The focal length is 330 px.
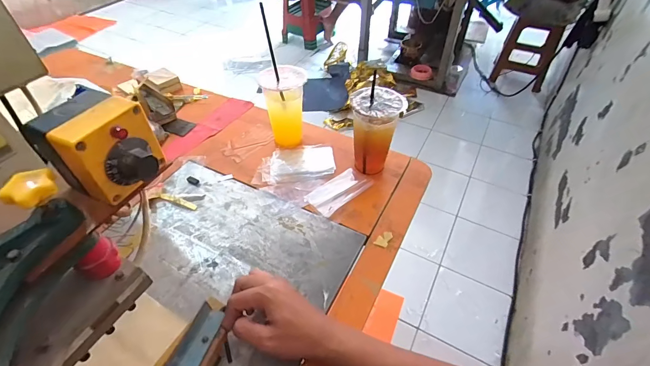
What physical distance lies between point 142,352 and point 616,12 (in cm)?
235.7

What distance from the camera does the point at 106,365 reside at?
41.4 cm

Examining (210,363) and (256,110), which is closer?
(210,363)

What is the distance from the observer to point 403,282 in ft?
4.51

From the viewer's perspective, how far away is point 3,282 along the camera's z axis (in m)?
0.25

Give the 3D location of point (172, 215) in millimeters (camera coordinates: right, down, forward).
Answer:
(-270, 58, 583)

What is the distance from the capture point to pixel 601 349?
0.68 meters

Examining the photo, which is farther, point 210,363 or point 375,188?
point 375,188

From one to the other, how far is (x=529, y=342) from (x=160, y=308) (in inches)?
42.53

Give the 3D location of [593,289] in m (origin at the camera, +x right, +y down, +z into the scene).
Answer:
(0.646, 0.256, 0.791)

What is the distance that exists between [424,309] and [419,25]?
218.9cm

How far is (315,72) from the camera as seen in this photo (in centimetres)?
270.6

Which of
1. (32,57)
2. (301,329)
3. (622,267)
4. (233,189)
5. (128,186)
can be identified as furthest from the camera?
(622,267)

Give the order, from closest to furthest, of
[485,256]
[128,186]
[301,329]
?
[128,186]
[301,329]
[485,256]

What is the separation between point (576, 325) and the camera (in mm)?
803

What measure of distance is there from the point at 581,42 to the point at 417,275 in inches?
70.36

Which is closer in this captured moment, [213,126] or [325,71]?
[213,126]

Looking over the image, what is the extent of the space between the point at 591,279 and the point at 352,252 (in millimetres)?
697

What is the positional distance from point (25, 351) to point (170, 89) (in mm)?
714

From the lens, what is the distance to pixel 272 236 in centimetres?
54.8

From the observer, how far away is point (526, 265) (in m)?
1.37

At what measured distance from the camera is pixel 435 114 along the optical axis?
2.24 meters

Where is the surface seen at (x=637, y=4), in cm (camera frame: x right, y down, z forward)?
(135.1, -77.3, 142.5)
